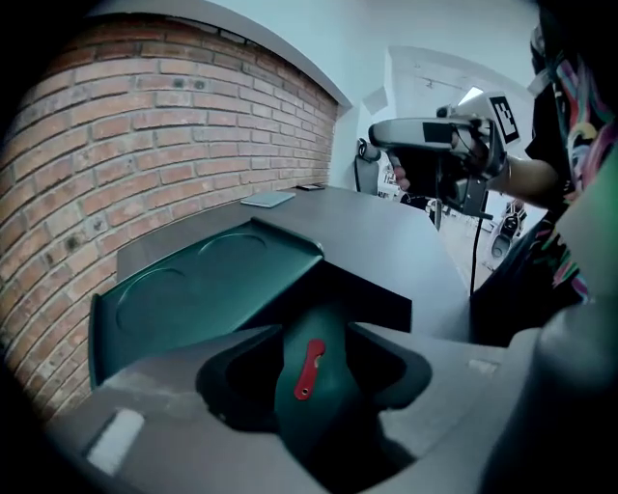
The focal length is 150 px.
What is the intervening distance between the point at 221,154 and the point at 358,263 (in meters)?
0.546

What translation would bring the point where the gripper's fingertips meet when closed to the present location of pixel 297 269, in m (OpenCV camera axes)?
(-0.020, -0.035, 0.034)

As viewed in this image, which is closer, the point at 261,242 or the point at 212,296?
the point at 212,296

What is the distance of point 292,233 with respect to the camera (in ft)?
0.588

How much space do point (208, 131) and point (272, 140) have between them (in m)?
0.290

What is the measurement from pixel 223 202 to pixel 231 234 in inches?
15.77

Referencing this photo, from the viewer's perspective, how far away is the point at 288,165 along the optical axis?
689 mm

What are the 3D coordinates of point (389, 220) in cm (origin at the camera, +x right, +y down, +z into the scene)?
(28.0, -10.9, 47.2)

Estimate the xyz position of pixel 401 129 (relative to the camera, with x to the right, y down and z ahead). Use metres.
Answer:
(0.096, -0.129, 0.112)

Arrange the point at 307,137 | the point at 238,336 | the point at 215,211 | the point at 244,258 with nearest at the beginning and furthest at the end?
the point at 238,336 < the point at 244,258 < the point at 215,211 < the point at 307,137

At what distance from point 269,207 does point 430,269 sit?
0.490 m

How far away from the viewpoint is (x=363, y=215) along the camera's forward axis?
1.576 feet

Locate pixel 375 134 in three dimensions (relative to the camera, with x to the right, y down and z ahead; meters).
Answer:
(0.074, -0.134, 0.132)

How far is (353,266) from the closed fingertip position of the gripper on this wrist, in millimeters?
161

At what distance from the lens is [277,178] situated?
0.670 metres

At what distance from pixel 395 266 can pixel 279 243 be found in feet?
0.724

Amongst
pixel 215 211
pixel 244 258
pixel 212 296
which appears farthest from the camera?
pixel 215 211

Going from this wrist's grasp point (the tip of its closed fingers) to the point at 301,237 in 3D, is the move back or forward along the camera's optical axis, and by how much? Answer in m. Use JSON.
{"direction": "forward", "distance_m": 0.063}

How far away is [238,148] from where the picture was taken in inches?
17.06

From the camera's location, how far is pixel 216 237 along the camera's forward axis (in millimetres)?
177

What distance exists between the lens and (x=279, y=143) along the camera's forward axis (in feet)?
1.886

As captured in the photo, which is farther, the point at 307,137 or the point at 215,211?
the point at 307,137

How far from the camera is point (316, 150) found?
82.5 cm

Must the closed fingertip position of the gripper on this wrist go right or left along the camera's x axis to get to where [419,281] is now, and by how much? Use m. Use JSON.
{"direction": "right", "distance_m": 0.189}

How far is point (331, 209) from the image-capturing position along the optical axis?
497 millimetres

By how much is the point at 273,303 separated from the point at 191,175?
1.630 feet

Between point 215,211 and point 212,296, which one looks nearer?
point 212,296
